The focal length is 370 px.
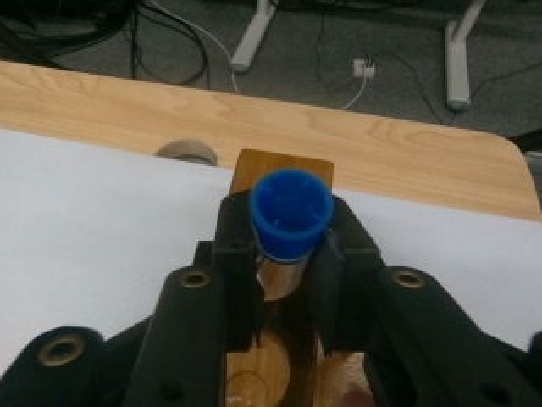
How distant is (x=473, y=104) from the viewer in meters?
1.287

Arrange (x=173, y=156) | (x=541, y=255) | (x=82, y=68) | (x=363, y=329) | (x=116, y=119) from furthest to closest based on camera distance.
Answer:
(x=82, y=68)
(x=116, y=119)
(x=173, y=156)
(x=541, y=255)
(x=363, y=329)

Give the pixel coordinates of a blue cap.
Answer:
(292, 207)

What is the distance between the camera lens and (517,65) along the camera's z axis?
1420 millimetres

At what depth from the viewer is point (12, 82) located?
0.313 meters

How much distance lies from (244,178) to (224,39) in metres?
1.470

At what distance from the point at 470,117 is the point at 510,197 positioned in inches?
44.48

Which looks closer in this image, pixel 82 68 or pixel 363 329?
pixel 363 329

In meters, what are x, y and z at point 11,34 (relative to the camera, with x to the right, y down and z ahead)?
(-0.872, -0.566, 1.161)

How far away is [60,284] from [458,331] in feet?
0.639

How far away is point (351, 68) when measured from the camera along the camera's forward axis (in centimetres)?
136.0

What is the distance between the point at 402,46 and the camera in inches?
57.08

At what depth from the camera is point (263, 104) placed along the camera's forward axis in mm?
311

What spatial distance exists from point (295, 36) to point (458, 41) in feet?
1.952

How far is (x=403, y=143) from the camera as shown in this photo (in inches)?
11.46

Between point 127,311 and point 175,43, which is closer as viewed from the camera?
point 127,311

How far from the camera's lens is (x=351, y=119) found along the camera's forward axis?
303 mm

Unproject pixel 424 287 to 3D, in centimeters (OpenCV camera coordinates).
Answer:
(2.8, 1.5, 7.0)
